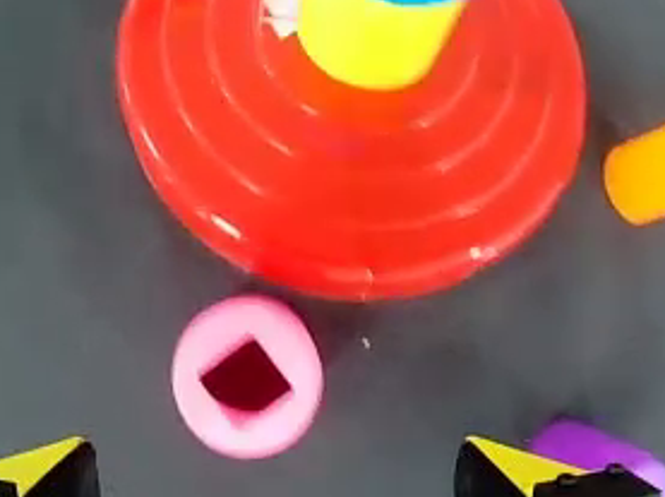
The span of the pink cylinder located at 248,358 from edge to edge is 35mm.
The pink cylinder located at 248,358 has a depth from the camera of 115mm.
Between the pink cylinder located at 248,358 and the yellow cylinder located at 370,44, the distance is 87mm.
